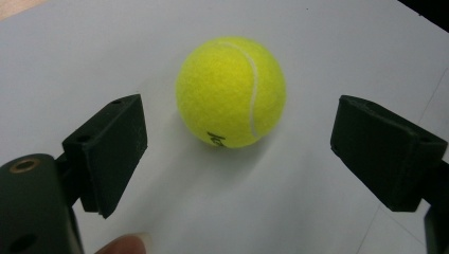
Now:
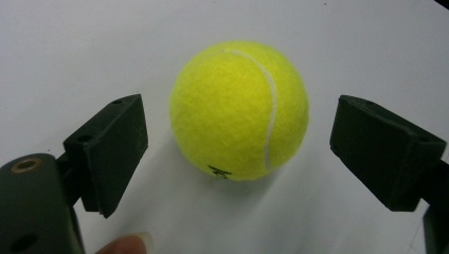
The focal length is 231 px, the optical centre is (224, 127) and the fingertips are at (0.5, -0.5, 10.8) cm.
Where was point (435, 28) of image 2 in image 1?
[403, 27]
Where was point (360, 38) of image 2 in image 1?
[337, 38]
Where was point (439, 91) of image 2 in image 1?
[407, 83]
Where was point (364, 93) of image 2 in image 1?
[341, 86]
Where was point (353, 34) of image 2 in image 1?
[330, 34]
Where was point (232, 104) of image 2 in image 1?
[224, 81]
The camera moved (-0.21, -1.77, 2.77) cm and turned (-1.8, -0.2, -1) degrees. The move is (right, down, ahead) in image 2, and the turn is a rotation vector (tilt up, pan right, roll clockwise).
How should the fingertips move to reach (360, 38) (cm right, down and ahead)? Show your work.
Match in image 1: (337, 38)
Lens distortion: small
With the camera's turn undone = (337, 38) rotated by (1.8, 0.2, 1) degrees = (341, 31)
Parallax in x = 341 - 360 = -19 px
Pixels from centre = 341 - 224 = 117 px
Depth = (focal length × move right - pixels from centre × move ahead) / parallax = (231 × (-0.21) - 117 × 2.77) / (-19) = (-48.51 - 324.09) / (-19) = -372.6 / (-19) = 19.6 cm
Right of the camera ≈ 11.7 cm
Down from the camera ≈ -7.6 cm
From the fingertips = (right, down, depth) - fingertips = (11.7, -7.6, 19.6) - (0.5, -0.5, 10.8) = (11.2, -7.1, 8.8) cm
Between the fingers? no
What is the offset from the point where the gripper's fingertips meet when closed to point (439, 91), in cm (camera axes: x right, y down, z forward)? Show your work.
Match in image 1: (407, 83)
Lens distortion: small
With the camera's turn undone = (407, 83) rotated by (1.8, 0.2, 1) degrees = (410, 79)
Parallax in x = 410 - 439 = -29 px
Pixels from centre = 410 - 224 = 186 px
Depth = (focal length × move right - pixels from centre × move ahead) / parallax = (231 × (-0.21) - 186 × 2.77) / (-29) = (-48.51 - 515.22) / (-29) = -563.73 / (-29) = 19.4 cm
Right of the camera ≈ 18.3 cm
Down from the camera ≈ -3.0 cm
From the fingertips = (right, down, depth) - fingertips = (18.3, -3.0, 19.4) - (0.5, -0.5, 10.8) = (17.8, -2.5, 8.6) cm
Between the fingers? no
